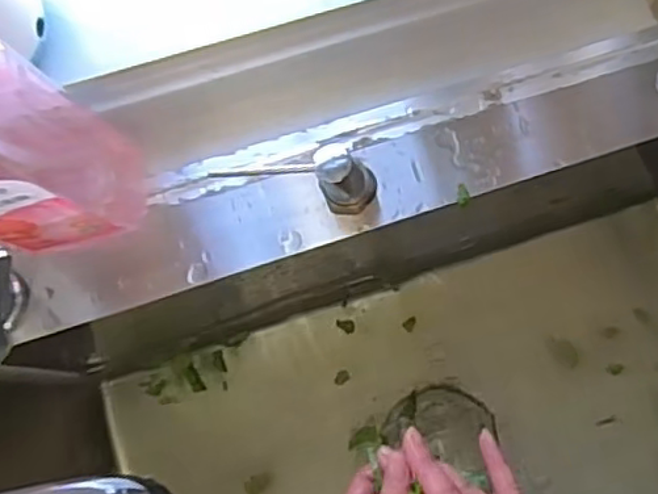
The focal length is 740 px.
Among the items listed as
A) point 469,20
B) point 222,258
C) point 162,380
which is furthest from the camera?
point 162,380

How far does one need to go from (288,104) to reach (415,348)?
25.7 cm

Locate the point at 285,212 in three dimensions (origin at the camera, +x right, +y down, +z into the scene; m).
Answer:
(-0.031, -0.027, 0.567)

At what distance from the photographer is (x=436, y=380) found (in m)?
0.685

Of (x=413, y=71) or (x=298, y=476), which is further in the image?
(x=298, y=476)

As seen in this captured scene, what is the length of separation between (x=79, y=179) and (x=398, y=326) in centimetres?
32.4

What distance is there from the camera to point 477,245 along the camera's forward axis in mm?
699

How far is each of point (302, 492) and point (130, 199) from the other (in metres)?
0.365

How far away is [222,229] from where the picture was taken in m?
0.572

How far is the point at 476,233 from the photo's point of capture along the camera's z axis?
68.7 cm

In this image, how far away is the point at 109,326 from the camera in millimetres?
746

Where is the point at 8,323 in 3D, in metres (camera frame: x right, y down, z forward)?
(-0.222, 0.051, 0.579)

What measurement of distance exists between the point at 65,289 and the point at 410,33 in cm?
36.2

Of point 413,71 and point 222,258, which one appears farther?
point 413,71

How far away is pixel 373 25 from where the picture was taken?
1.786 ft

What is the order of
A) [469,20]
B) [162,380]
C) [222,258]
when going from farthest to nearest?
[162,380]
[469,20]
[222,258]

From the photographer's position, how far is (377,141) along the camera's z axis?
0.575 meters

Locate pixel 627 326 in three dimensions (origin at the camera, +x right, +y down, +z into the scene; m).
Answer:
(0.283, 0.077, 0.677)

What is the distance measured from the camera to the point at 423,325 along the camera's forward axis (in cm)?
70.3

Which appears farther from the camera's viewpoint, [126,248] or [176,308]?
[176,308]

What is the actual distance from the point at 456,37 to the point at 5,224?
0.404 m

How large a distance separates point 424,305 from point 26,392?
1.122ft

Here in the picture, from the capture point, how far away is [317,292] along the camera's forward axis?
0.710 metres
